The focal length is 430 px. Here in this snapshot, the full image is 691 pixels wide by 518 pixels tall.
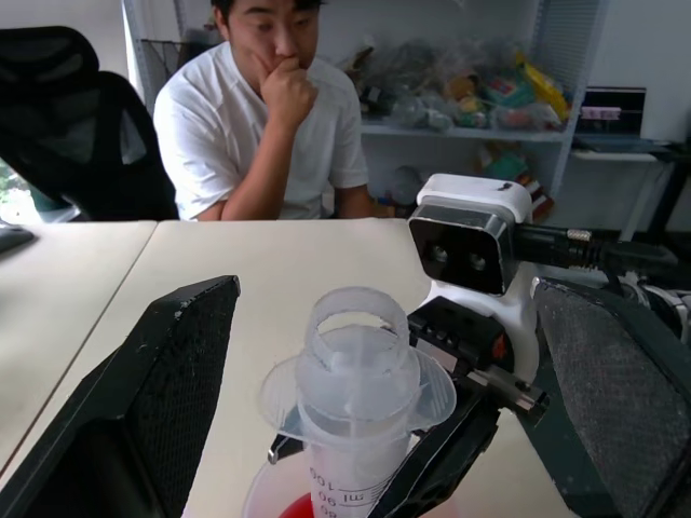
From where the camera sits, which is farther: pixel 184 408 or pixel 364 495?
pixel 364 495

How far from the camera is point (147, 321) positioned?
0.239 ft

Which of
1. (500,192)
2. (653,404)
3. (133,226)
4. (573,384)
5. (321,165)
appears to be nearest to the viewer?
(653,404)

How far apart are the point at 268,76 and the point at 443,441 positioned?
2.362ft

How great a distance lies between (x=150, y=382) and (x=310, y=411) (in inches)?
2.65

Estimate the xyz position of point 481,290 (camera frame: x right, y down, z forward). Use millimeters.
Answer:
(56, 12, 179)

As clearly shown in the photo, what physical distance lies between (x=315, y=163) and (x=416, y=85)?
82.7 centimetres

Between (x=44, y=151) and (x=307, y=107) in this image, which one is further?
(x=44, y=151)

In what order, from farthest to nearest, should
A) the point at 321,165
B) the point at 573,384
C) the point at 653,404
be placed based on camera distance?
the point at 321,165 → the point at 573,384 → the point at 653,404

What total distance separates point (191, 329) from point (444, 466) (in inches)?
4.14

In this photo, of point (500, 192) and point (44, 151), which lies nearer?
point (500, 192)

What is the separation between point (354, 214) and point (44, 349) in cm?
76.4

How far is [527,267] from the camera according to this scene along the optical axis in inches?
7.27

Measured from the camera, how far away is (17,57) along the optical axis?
1002 millimetres

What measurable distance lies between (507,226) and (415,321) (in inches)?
2.22

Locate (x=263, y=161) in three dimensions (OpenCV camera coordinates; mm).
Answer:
(-151, -183, 773)

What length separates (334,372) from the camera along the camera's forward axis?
0.399ft

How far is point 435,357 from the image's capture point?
0.174 meters

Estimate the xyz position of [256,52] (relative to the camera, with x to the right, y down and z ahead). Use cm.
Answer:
(-15.4, -35.7, 71.8)

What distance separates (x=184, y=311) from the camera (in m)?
0.074

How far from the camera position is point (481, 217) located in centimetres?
15.9

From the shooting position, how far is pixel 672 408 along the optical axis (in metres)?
0.061

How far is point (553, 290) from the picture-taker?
0.312 ft
